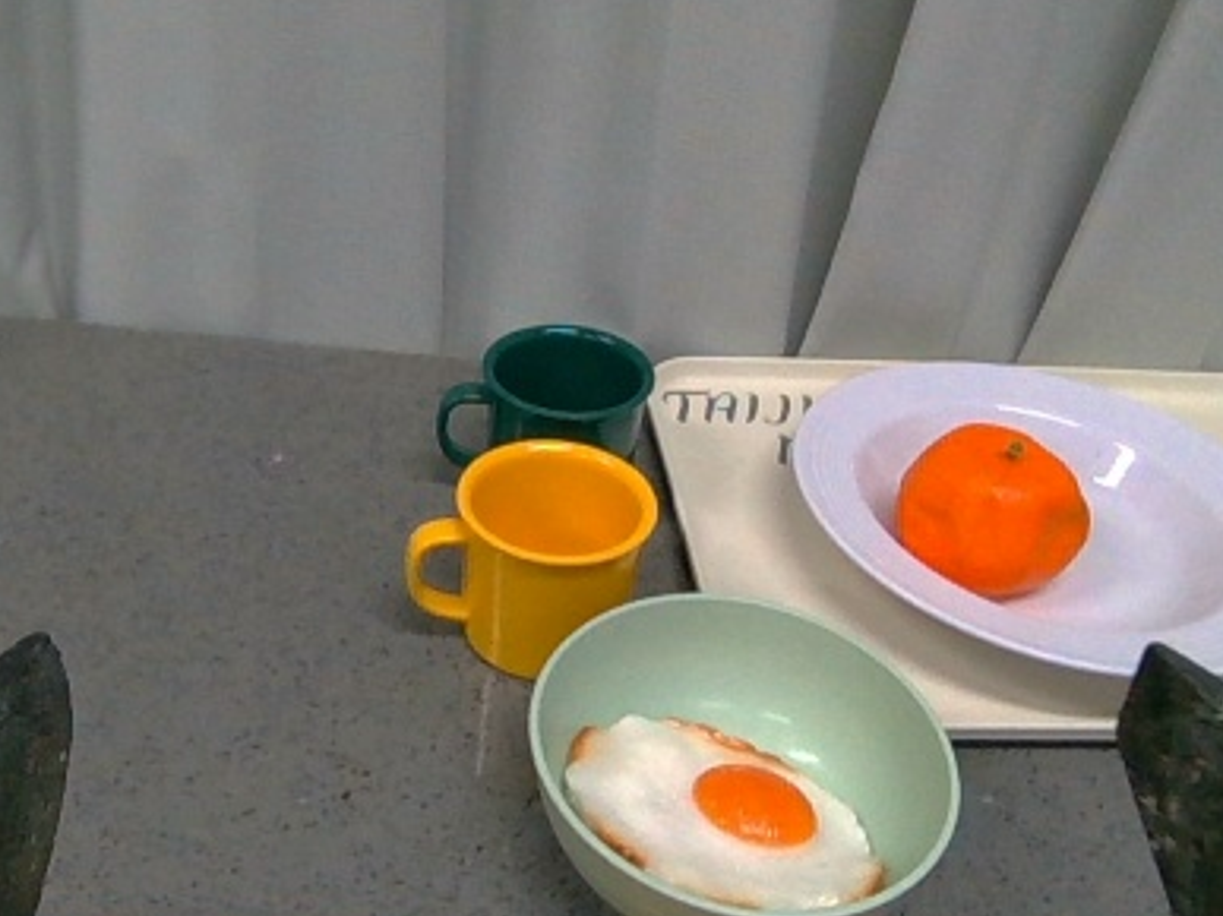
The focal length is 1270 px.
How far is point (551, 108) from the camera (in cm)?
62.7
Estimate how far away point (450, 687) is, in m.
0.489
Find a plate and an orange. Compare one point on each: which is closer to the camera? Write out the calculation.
Plate: pixel (1199, 563), depth ≈ 57.5 cm
Orange: pixel (993, 510), depth ≈ 52.2 cm
Compare the depths: 52.2 < 57.5
Answer: orange
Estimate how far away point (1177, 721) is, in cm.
9.2
